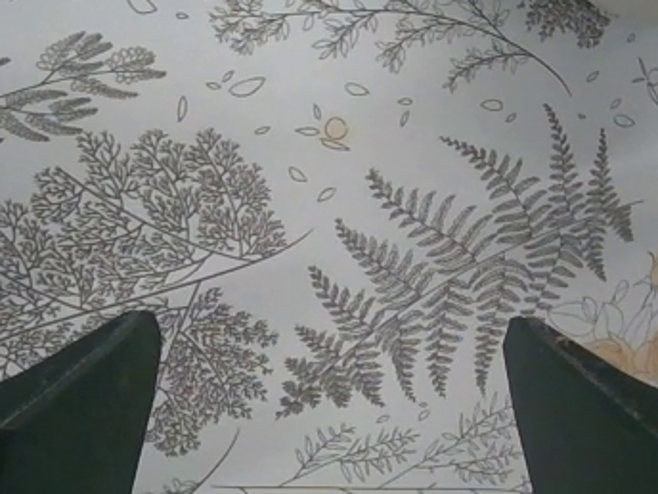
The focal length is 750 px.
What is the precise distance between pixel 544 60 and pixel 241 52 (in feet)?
0.359

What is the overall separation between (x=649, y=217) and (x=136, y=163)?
0.660ft

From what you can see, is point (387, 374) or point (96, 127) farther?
point (387, 374)

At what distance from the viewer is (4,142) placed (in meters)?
0.207

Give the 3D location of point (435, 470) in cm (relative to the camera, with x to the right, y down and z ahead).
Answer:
(4.1, 8.6, 29.1)

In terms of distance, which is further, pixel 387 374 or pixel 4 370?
pixel 387 374

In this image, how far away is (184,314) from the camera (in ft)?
0.782

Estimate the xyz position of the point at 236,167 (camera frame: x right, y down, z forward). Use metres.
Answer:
(-0.029, -0.025, 0.233)

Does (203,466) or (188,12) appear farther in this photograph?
(203,466)

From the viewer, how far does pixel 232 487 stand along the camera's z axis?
10.23 inches

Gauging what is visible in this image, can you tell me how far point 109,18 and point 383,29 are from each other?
84mm

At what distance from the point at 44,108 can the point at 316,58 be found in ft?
0.268

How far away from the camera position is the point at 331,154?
24.3 centimetres

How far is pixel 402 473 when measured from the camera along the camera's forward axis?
0.935 feet

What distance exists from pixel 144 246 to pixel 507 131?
0.131 m

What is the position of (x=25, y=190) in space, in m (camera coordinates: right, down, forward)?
(-0.086, -0.016, 0.213)

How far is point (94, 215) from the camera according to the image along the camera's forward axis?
221mm

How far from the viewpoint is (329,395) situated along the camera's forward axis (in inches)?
10.44

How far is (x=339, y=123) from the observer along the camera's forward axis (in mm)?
242

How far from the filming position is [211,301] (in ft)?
0.789

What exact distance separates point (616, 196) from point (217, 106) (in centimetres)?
16.1

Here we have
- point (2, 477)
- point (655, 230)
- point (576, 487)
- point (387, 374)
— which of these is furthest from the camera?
point (655, 230)

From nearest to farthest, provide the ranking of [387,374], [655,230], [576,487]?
1. [576,487]
2. [387,374]
3. [655,230]
